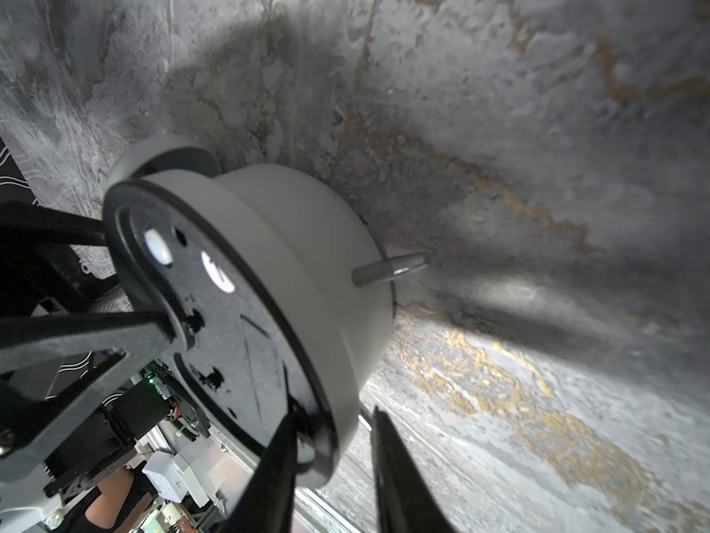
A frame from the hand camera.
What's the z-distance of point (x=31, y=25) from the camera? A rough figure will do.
About 7 inches.
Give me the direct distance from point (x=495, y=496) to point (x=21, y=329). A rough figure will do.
About 7 inches.
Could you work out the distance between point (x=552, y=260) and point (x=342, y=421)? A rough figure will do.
About 3 inches.
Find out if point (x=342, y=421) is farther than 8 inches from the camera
No.
